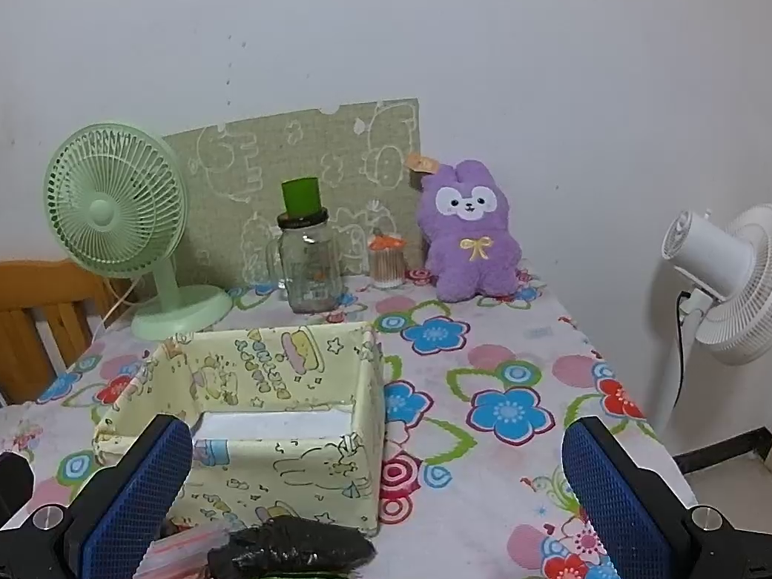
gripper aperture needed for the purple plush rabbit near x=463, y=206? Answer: It's about 11.6 centimeters across.
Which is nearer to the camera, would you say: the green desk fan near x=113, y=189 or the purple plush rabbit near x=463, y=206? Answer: It's the green desk fan.
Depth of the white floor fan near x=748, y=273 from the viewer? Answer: Close to 55.9 centimeters.
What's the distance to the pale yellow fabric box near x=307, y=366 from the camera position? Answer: Estimated at 39.9 centimeters.
